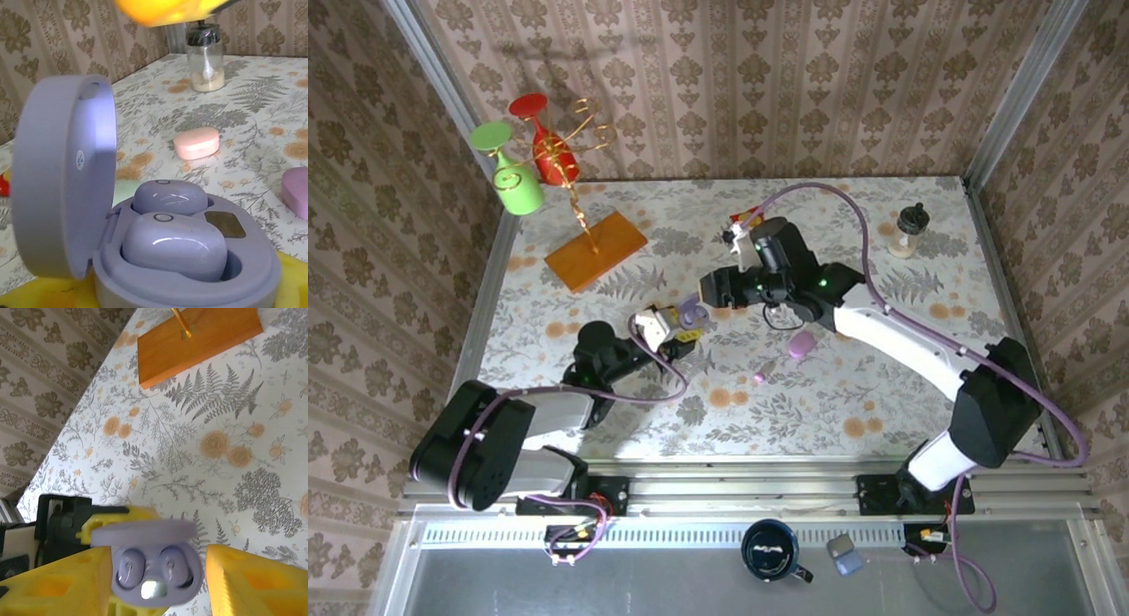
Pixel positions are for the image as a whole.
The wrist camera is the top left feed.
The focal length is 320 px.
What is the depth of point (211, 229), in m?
0.06
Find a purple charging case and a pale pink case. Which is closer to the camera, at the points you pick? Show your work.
Purple charging case: at (187, 298), depth ≈ 5.1 cm
Pale pink case: at (196, 143), depth ≈ 39.6 cm
Comparison: 5.1 < 39.6
Answer: purple charging case
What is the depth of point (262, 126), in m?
0.45
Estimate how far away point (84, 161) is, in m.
0.07
